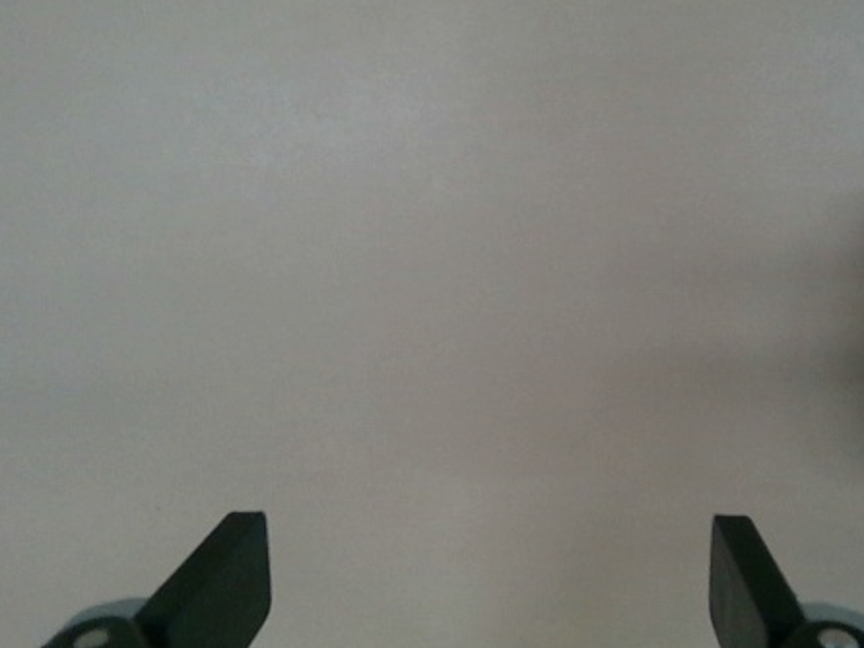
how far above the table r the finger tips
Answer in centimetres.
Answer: 47.2
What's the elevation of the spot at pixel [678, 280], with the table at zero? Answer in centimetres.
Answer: 0.0
